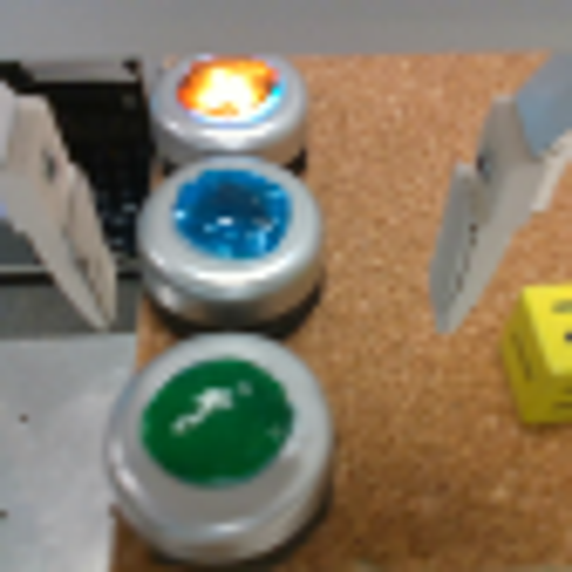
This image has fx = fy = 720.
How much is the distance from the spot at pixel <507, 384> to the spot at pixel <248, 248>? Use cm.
~10.6 cm
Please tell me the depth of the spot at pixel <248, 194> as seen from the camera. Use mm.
~257 mm
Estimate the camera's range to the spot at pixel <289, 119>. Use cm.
~29.8 cm
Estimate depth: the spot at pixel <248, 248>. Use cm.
~24.7 cm
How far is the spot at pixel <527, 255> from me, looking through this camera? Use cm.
~29.8 cm
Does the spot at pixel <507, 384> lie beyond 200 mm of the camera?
yes
